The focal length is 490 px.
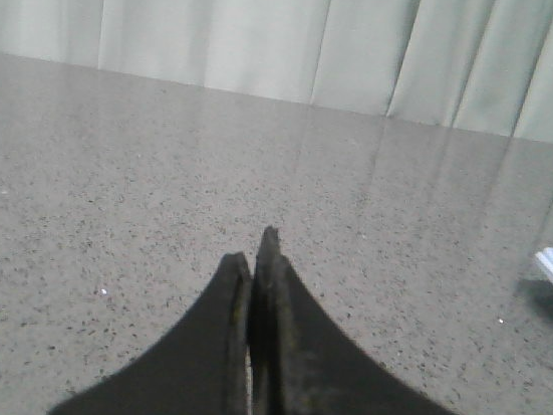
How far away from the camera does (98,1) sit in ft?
2.193

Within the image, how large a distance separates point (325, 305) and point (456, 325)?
2.95 inches

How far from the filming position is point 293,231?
1.169ft

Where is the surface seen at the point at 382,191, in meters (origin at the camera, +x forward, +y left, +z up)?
(0.458, -0.098, 0.015)

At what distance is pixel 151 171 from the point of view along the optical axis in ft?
1.349

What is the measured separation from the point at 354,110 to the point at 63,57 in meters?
0.437

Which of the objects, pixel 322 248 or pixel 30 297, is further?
pixel 322 248

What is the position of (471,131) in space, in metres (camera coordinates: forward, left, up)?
(0.751, -0.293, 0.116)

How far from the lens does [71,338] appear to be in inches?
8.91

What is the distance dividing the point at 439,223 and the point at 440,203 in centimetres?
4.8

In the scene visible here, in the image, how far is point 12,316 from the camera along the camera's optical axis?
0.232 meters

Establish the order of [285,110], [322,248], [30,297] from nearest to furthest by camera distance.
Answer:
[30,297] < [322,248] < [285,110]

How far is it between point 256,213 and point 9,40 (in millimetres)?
548

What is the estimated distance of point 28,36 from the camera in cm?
69.1

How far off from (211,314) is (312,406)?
32mm

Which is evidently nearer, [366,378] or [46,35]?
[366,378]

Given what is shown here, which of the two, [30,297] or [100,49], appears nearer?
[30,297]

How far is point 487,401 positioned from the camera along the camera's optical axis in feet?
0.781

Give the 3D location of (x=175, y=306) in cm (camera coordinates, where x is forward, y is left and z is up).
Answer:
(25.8, 5.3, -5.1)

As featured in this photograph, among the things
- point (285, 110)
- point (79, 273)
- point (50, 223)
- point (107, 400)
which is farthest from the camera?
point (285, 110)

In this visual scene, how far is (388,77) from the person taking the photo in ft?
2.344

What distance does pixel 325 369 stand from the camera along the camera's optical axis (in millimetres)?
73

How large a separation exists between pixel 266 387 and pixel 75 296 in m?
0.186
